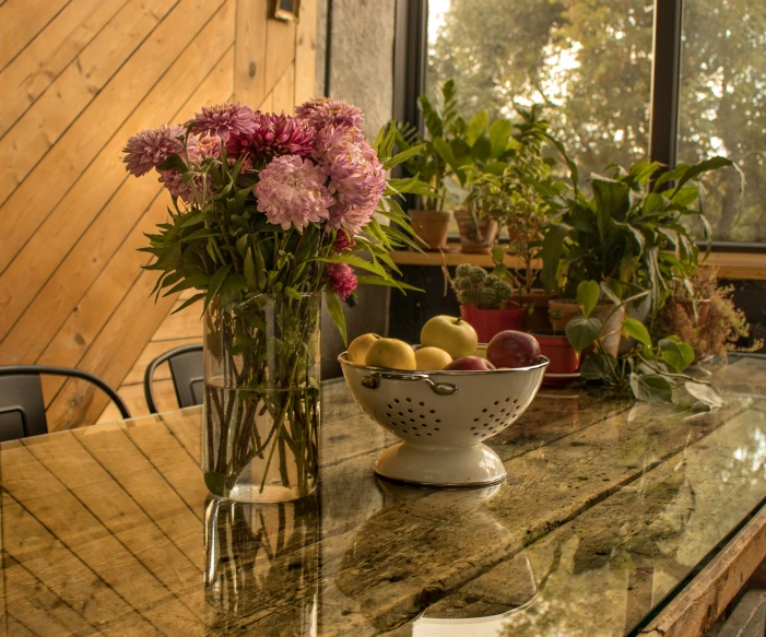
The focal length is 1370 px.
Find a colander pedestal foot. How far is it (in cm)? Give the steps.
Location: (440, 466)
Endpoints: (375, 463), (504, 468)
Size in the image = sqrt((504 - 375)^2 + (468 - 463)^2) = 129 px
Actual size: about 16.9 cm
Distance from the camera = focal length * actual size / size in the image = 1370 * 16.9 / 129 = 179.5 cm
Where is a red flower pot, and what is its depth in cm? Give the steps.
Location: (492, 320)
Endpoints: (462, 318), (523, 320)
Size in the image = sqrt((523 - 462)^2 + (320 - 318)^2) = 61 px
Actual size: about 11.8 cm
Distance from the camera = focal length * actual size / size in the image = 1370 * 11.8 / 61 = 265.0 cm
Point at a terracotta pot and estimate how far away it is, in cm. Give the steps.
Location: (599, 314)
Endpoints: (549, 305), (620, 330)
Size in the image = sqrt((620 - 549)^2 + (330 - 305)^2) = 75 px
Actual size: about 14.1 cm
Distance from the camera = focal length * actual size / size in the image = 1370 * 14.1 / 75 = 257.6 cm
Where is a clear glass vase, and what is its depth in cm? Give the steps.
Location: (261, 398)
Endpoints: (257, 500), (266, 295)
Size in the image = sqrt((266 - 257)^2 + (500 - 295)^2) = 205 px
Actual size: about 24.8 cm
Distance from the camera = focal length * actual size / size in the image = 1370 * 24.8 / 205 = 165.7 cm
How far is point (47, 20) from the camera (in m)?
3.064
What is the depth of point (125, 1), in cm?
326.9
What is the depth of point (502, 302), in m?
2.645
